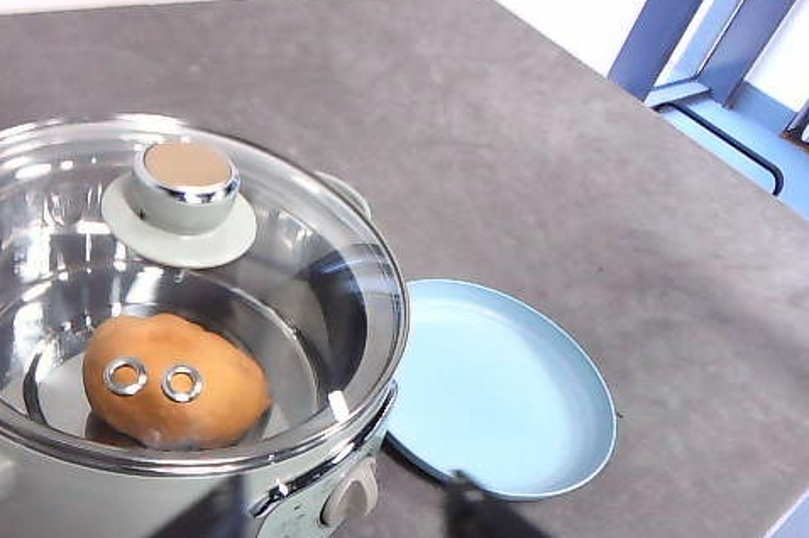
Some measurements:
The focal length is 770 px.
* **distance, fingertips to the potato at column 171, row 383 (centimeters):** 19.1
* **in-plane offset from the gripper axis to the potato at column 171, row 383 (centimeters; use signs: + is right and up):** [-7.1, -5.2]
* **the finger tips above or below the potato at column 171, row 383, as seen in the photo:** below
